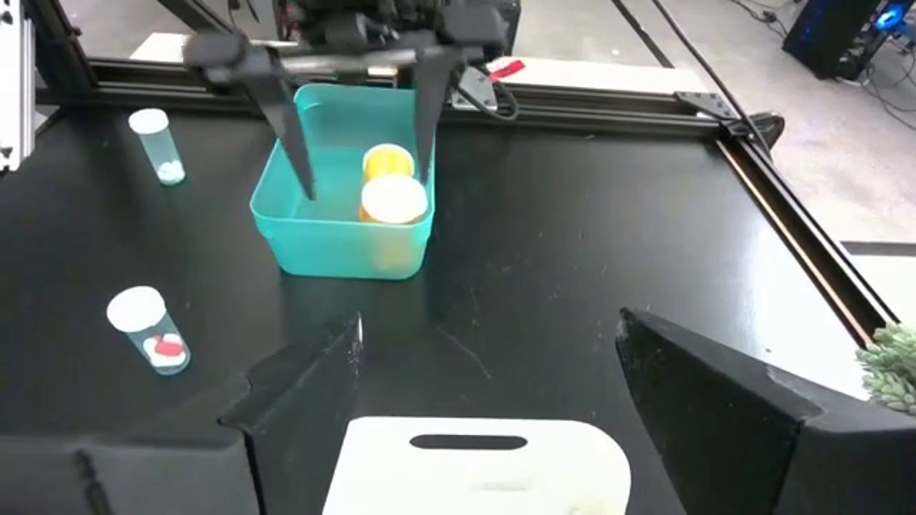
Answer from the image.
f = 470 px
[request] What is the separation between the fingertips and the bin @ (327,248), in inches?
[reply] 9.6 inches.
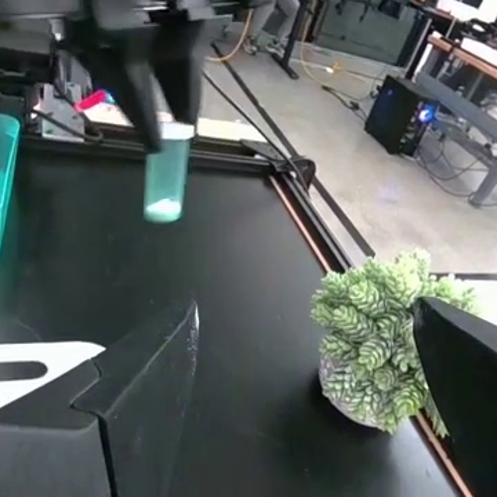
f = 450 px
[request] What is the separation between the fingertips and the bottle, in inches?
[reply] 7.8 inches.
